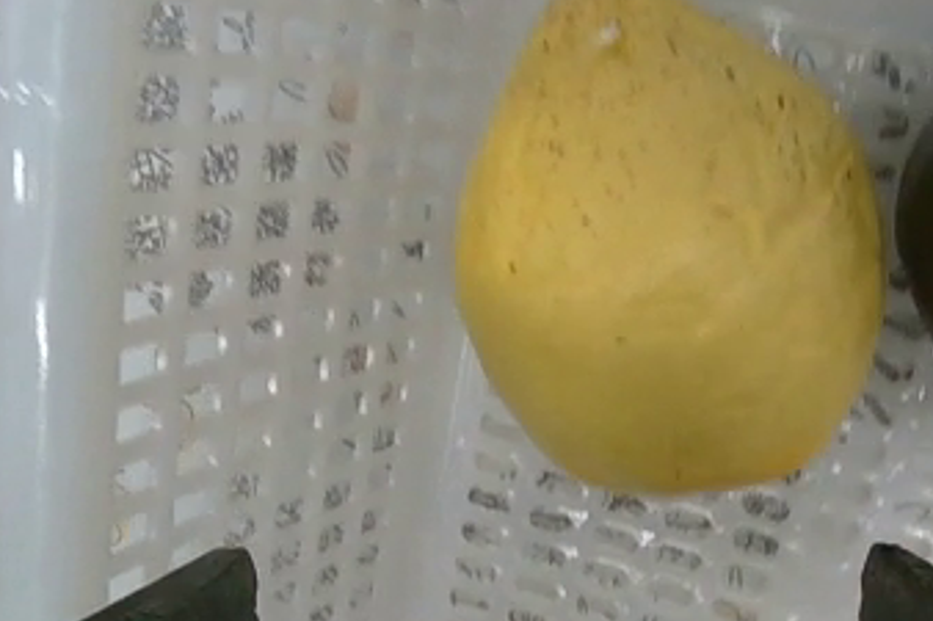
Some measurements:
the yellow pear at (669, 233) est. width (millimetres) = 72
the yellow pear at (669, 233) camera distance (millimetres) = 159
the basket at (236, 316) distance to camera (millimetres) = 188
